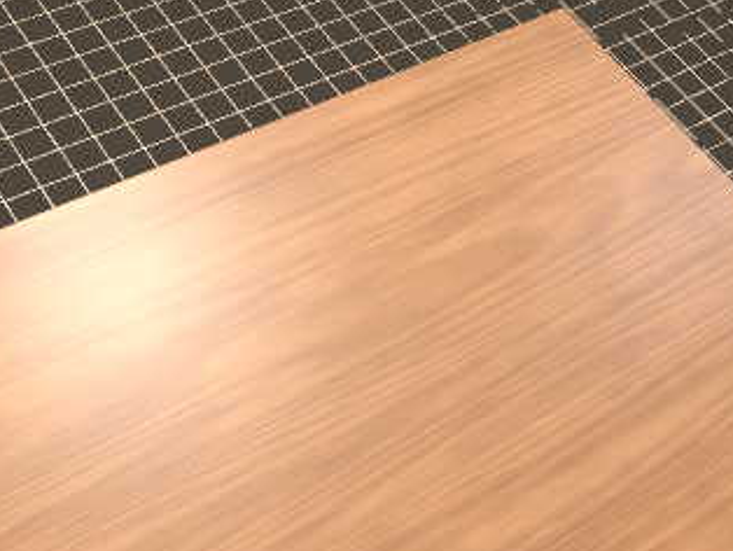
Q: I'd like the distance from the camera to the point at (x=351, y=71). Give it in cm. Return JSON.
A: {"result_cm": 164.2}
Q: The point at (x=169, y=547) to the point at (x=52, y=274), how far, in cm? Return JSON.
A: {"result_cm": 11.5}
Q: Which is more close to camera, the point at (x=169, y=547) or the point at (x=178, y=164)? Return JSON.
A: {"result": "point at (x=169, y=547)"}
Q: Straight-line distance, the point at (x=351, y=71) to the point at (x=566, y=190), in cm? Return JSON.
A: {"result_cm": 124.8}
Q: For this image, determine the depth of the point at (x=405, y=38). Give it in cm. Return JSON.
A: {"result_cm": 169.6}
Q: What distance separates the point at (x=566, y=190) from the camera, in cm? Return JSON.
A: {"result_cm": 43.1}
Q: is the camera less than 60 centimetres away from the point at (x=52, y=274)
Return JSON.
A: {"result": true}
